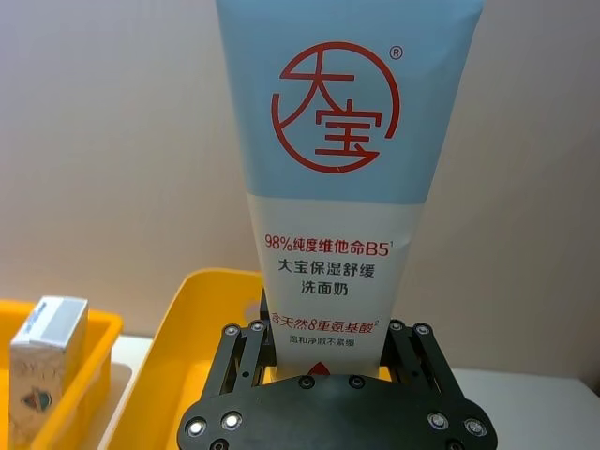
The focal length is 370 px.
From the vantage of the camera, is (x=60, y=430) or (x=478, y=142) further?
(x=478, y=142)

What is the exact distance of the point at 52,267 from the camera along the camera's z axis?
0.401 metres

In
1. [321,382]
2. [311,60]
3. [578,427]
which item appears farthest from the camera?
[578,427]

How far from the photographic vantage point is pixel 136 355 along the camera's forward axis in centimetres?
40.7

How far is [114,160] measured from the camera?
36.7cm

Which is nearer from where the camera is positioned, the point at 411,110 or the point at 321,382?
the point at 411,110

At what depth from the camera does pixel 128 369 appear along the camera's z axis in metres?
0.386

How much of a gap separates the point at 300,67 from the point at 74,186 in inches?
14.67

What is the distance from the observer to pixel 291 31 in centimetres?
7.5

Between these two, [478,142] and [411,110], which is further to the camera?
[478,142]

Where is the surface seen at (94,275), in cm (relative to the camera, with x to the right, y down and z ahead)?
(-23.1, 5.6, 40.8)

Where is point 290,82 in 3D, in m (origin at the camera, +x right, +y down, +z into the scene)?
(-0.003, -0.032, 0.081)

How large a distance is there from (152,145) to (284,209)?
309mm

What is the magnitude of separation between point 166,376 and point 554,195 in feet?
1.459

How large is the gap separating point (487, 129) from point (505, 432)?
334mm

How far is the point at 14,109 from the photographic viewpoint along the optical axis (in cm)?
34.3

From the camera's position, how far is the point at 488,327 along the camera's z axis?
475 mm

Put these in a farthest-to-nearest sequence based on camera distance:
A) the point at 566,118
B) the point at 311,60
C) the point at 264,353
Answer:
the point at 566,118, the point at 264,353, the point at 311,60

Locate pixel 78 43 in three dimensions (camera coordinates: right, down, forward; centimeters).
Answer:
(-20.2, -16.4, 32.9)

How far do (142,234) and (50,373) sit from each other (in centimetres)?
16.4

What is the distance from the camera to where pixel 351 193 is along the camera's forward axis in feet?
0.319

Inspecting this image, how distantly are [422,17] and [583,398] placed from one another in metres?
0.606

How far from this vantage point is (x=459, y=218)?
41.9 cm
